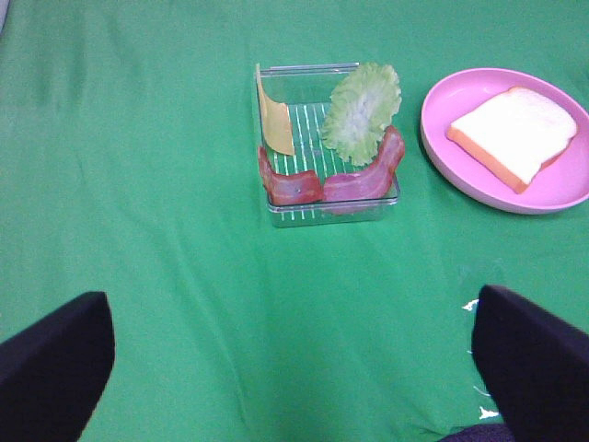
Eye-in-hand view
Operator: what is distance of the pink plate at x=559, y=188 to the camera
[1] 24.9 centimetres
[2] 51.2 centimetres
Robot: 2
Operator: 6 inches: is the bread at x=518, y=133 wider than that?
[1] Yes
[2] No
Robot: 2
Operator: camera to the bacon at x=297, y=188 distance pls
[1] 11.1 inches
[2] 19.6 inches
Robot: 2
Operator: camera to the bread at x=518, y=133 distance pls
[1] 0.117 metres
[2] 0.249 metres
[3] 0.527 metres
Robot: 3
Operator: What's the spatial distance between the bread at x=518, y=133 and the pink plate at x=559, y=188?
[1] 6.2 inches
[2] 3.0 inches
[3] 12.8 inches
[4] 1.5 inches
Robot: 2
